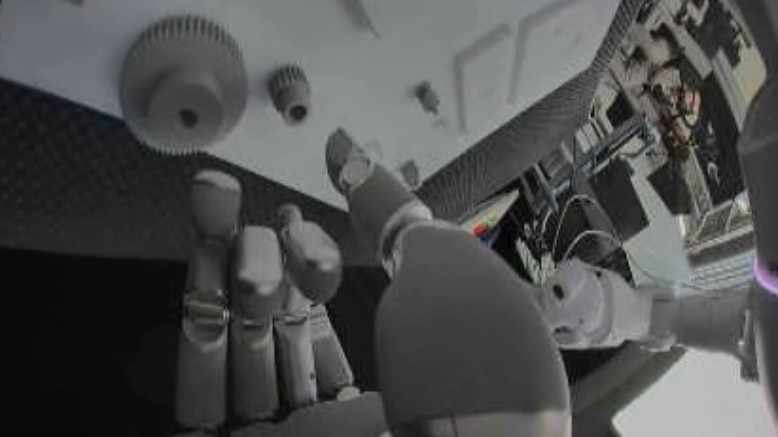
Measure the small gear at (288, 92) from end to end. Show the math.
Physical size: about 2.6 cm
Edge pixels: (288, 65), (288, 123)
Size in the image = 123 - 65 = 58 px
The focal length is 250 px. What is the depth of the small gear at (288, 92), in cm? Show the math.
Distance = focal length * physical size / size in the image = 250 * 2.6 / 58 = 11.2 cm
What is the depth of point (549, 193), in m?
0.973
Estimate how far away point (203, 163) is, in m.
0.146
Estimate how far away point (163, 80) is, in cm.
7.5
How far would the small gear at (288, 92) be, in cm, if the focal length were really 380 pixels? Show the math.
Distance = focal length * physical size / size in the image = 380 * 2.6 / 58 = 17.0 cm
